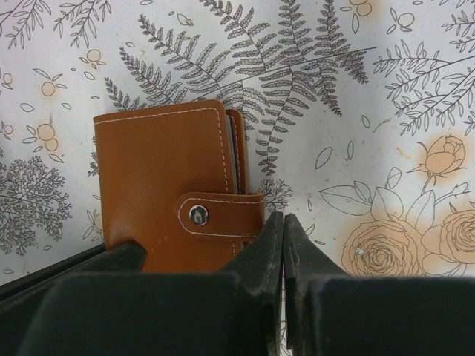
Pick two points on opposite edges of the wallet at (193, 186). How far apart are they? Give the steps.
Physical size ≈ 7.4 cm
Edges: (100, 195), (248, 182)
Size in the image = sqrt((248 - 100)^2 + (195 - 182)^2) = 149 px
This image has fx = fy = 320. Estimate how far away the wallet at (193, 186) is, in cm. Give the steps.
Depth = focal length * physical size / size in the image = 320 * 7.4 / 149 = 15.9 cm
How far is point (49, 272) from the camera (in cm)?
14.5
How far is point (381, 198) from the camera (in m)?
0.155
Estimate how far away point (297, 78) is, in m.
0.155
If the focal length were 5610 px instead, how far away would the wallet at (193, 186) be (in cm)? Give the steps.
Depth = focal length * physical size / size in the image = 5610 * 7.4 / 149 = 278.6 cm
